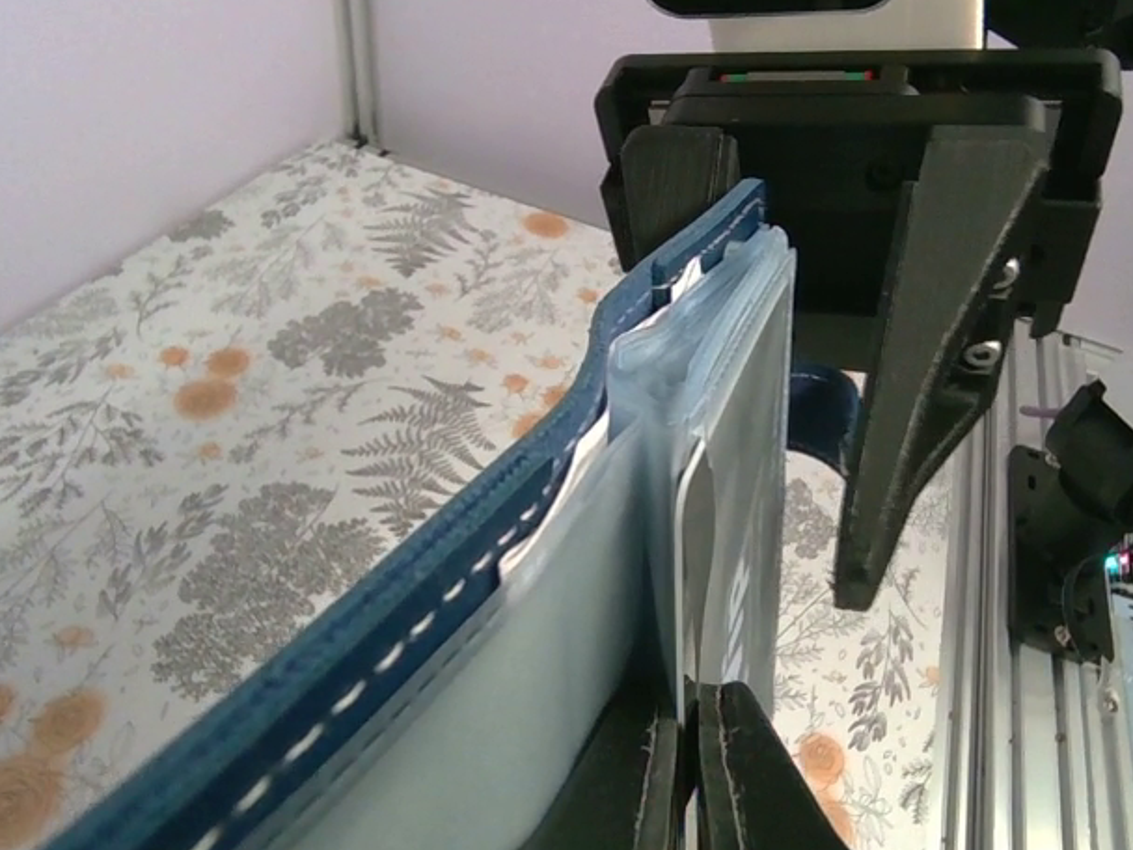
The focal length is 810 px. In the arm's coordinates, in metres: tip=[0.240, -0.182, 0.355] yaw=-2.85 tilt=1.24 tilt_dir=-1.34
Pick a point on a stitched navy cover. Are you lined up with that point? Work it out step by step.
Stitched navy cover: pixel (442, 552)
Spot straight below the gripper: (689, 727)
Gap right in the picture: about -0.025 m
Gap up in the picture: about -0.009 m (measured in the arm's xy plane; from this camera angle, the point appears above the landing spot)
Picture right, in the arm's axes = (cos(yaw), sin(yaw)) = (cos(-2.85), sin(-2.85)) = (-0.958, -0.287)
Picture up, in the arm's axes = (-sin(yaw), cos(yaw)) = (0.287, -0.958)
Move = gap right * picture right + gap up * picture up = -0.025 * (-0.958, -0.287) + (-0.009) * (0.287, -0.958) = (0.021, 0.016) m
Goal = tip + move = (0.240, -0.182) + (0.021, 0.016) = (0.261, -0.166) m
Length of the move = sqrt(0.021^2 + 0.016^2) = 0.026 m
Lined up (within 0.02 m)? 0.026 >= 0.02, so no
